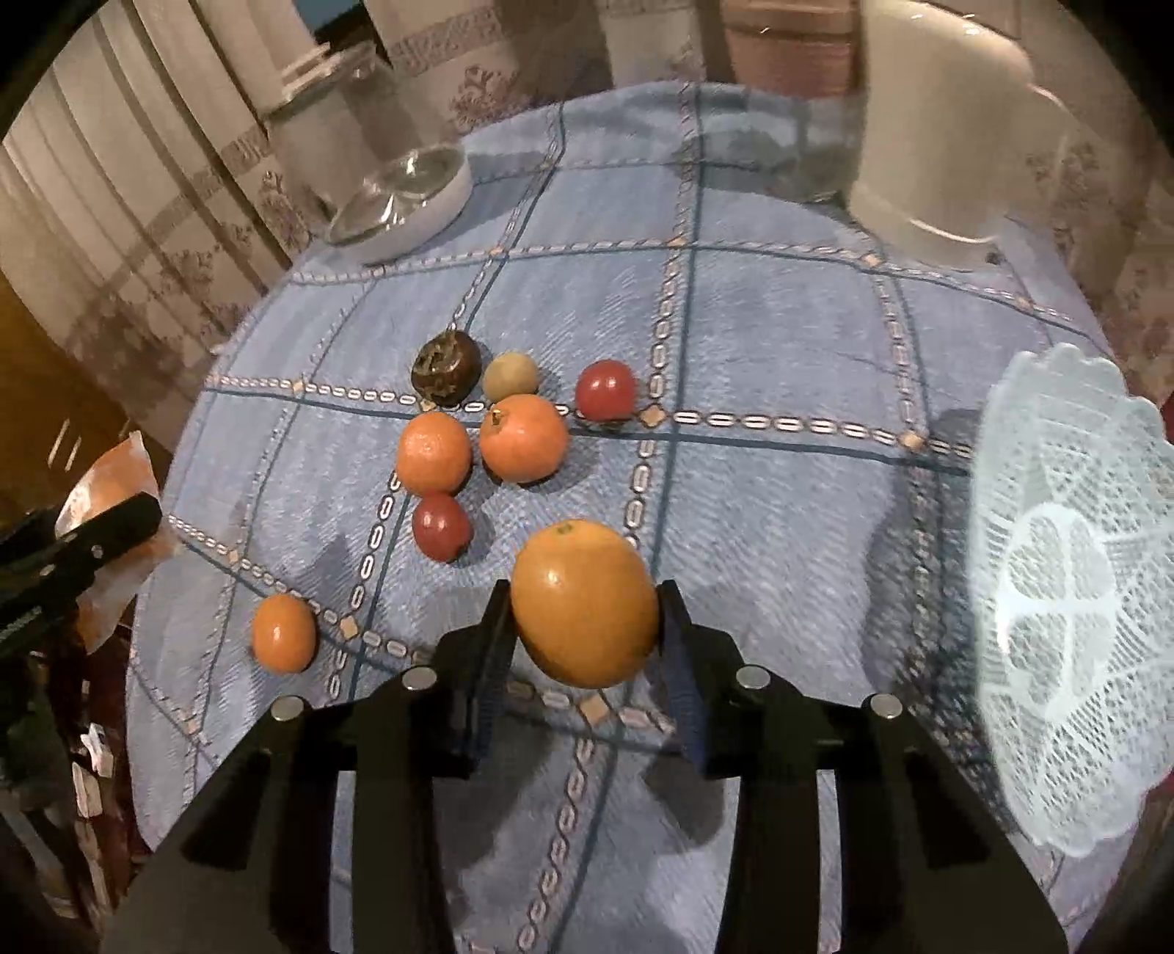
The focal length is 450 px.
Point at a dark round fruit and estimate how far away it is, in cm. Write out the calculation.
Location: (447, 365)
Endpoints: (421, 395), (475, 341)
Apparent size = √((475 − 421)² + (395 − 341)²) = 76 px
Real size ≈ 4.2 cm
Depth = focal length × real size ÷ apparent size = 450 × 4.2 ÷ 76 = 24.9 cm
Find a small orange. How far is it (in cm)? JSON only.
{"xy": [283, 632], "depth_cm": 17.6}
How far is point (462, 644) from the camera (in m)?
0.09
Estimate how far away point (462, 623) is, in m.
0.19
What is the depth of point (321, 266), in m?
0.36
